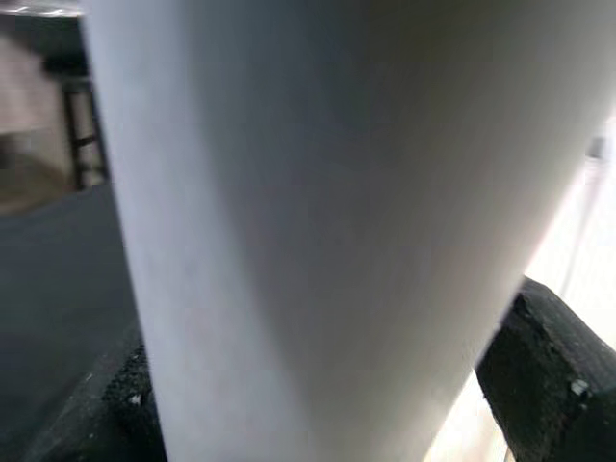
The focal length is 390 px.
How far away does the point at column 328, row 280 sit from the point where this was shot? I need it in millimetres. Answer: 50 millimetres.
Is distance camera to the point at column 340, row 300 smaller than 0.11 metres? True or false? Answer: True.
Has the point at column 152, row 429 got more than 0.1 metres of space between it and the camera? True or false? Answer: False.
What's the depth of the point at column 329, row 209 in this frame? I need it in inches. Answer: 1.8 inches.
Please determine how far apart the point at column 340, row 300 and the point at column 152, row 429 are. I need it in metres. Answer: 0.038 metres.
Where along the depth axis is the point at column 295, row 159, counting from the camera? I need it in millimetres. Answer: 44 millimetres.
